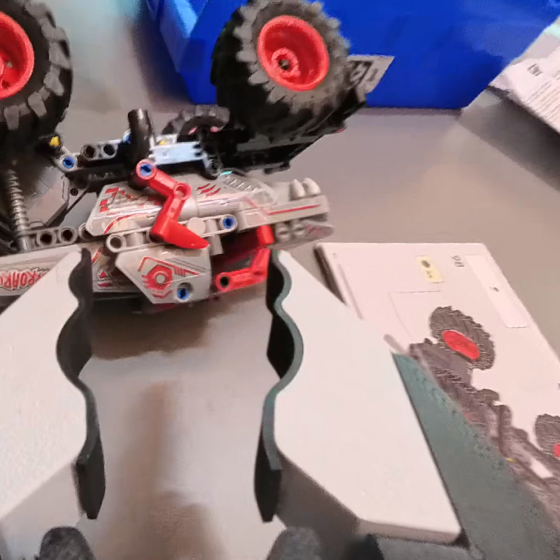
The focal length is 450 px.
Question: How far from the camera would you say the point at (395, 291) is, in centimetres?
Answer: 28.8

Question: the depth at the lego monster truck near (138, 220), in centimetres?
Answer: 17.0

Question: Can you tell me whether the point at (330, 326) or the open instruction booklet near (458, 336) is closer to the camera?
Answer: point at (330, 326)

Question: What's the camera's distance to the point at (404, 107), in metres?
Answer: 0.432

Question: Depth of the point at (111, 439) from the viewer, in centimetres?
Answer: 17.9

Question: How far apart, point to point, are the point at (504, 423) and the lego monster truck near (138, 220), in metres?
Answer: 0.208

